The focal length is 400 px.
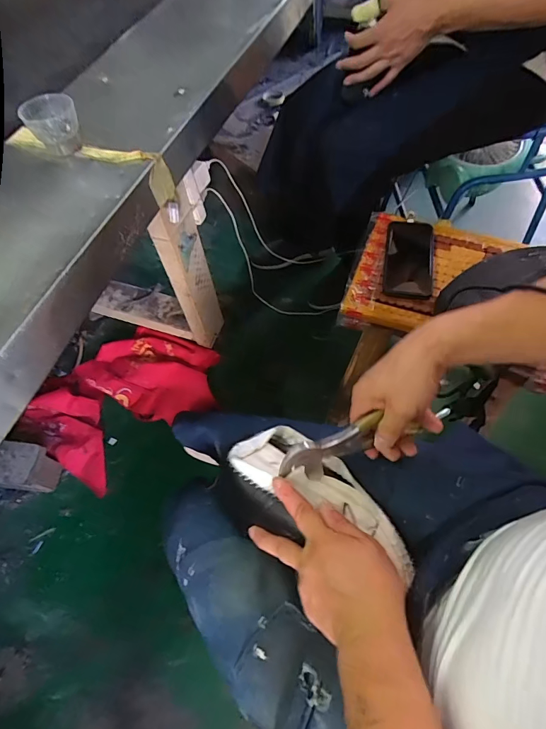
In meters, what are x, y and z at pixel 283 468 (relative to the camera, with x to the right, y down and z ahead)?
(0.011, 0.108, 0.416)

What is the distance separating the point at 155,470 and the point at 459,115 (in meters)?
1.028

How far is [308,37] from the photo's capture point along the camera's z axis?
173.5 centimetres

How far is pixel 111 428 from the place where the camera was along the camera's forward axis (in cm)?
103.3

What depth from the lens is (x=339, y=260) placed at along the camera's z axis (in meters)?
1.131

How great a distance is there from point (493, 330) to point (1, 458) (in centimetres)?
100.9

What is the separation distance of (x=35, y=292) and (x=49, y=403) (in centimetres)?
69.3

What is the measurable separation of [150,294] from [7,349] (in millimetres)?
785

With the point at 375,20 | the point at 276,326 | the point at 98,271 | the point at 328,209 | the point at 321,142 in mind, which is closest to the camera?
the point at 98,271

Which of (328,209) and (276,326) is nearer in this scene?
(276,326)

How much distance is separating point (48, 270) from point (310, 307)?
0.836 metres

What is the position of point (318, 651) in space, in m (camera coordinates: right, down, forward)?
(0.040, 0.254, 0.354)

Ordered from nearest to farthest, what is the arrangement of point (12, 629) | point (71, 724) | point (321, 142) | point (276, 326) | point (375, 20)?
point (375, 20) → point (71, 724) → point (12, 629) → point (321, 142) → point (276, 326)

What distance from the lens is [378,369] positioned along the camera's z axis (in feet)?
1.307

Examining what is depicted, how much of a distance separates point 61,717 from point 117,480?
443 mm

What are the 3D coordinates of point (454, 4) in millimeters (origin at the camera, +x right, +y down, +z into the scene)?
(271, -536, 598)

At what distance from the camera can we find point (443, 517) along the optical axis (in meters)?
0.401

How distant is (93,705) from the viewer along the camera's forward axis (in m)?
0.762

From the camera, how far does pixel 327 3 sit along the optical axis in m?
1.775

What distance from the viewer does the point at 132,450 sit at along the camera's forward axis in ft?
3.323

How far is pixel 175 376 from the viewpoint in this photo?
106.7cm

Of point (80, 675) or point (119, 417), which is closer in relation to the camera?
point (80, 675)
